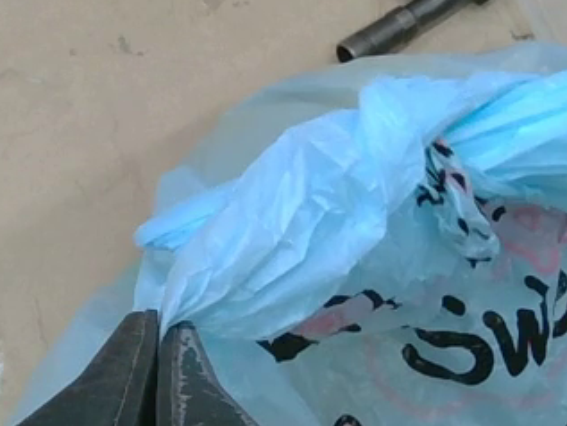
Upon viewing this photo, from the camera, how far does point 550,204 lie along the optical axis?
231 mm

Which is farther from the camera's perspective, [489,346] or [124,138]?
[124,138]

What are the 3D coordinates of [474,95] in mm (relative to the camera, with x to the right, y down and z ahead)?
(48, -30, 203)

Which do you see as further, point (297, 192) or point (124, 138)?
point (124, 138)

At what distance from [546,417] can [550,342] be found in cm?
2.5

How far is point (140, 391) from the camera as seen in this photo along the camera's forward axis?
106 millimetres

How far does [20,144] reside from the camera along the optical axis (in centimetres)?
39.4

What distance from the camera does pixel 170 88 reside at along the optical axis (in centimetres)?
41.7

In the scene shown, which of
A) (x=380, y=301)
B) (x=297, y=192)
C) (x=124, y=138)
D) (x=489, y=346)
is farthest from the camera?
(x=124, y=138)

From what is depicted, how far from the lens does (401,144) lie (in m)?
0.176

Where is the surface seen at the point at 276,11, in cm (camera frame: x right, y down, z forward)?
(-0.5, -11.5, 44.0)

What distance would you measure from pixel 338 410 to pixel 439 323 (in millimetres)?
38

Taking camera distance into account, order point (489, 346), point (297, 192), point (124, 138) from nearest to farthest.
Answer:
1. point (297, 192)
2. point (489, 346)
3. point (124, 138)

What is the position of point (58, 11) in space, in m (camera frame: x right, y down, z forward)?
(-0.127, -0.113, 0.421)

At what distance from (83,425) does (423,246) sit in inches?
5.12

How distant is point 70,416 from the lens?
9.2cm

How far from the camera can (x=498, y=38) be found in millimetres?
455

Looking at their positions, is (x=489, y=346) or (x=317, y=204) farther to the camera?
(x=489, y=346)

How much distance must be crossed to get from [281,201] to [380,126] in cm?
3.3

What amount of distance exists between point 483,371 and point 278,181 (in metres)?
0.110

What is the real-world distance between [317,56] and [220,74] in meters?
0.056

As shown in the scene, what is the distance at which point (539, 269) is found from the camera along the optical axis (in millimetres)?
234

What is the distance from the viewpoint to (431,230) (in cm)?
20.3
